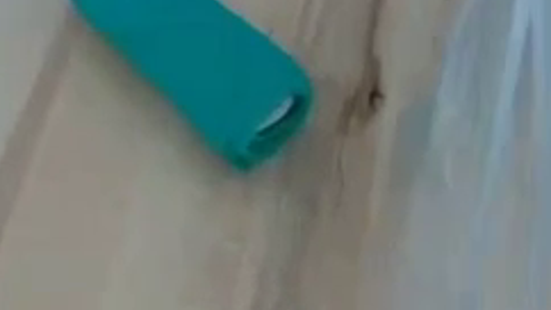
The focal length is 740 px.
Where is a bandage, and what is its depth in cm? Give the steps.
Position in the image: (185, 46)
Edge pixels: (146, 78), (221, 2)
Span in pixels = sqrt((221 - 146)^2 + (78 - 2)^2) = 107 px
True span ≈ 4.3 cm
Depth = focal length * true span / span in pixels = 740 * 4.3 / 107 = 29.7 cm
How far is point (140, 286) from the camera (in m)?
0.274
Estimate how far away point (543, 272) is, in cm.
29.5
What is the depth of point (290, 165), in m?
0.300
